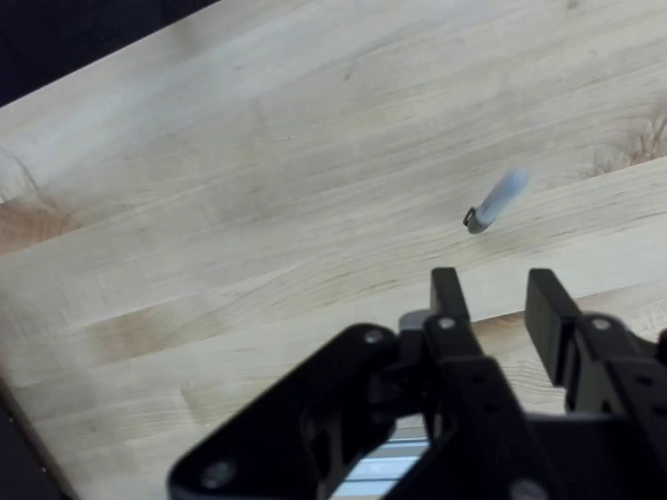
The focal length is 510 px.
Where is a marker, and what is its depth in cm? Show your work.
Position in the image: (500, 200)
Opposite edges: (466, 229), (526, 172)
Size in the image = √((526 - 466)² + (229 - 172)²) = 83 px
Real size ≈ 5.8 cm
Distance = focal length × real size / size in the image = 510 × 5.8 / 83 = 35.6 cm
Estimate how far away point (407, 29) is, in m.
0.334
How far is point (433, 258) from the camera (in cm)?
38.8
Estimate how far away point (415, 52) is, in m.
0.338
